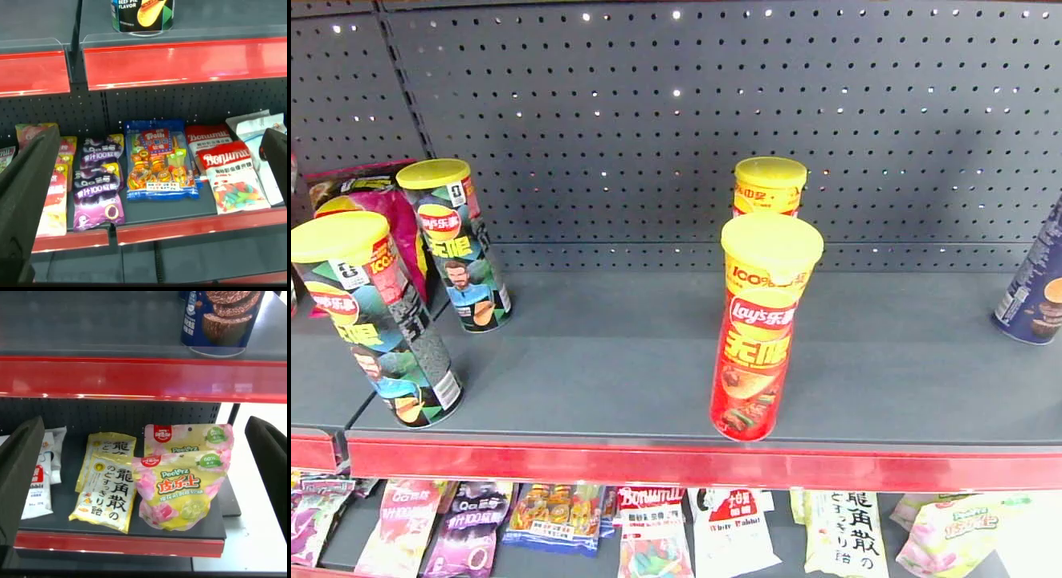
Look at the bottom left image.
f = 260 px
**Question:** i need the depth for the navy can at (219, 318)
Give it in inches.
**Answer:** Roughly 8.9 in

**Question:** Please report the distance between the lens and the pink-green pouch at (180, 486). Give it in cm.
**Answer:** Roughly 51.1 cm

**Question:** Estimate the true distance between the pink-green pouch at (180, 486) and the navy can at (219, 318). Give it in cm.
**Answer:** Roughly 34.7 cm

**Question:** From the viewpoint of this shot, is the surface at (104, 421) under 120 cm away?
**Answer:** Yes

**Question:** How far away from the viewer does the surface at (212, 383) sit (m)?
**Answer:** Roughly 0.257 m

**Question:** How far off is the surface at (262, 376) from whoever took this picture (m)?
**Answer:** Roughly 0.256 m

